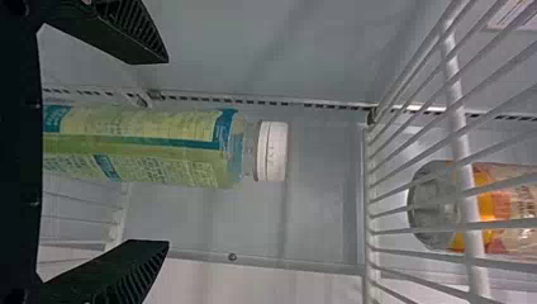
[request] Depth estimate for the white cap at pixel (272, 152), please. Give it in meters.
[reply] It's 0.165 m away.
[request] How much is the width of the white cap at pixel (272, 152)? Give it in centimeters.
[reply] It measures about 1.8 cm.
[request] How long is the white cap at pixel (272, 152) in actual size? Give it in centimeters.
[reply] 3.6 cm, roughly.
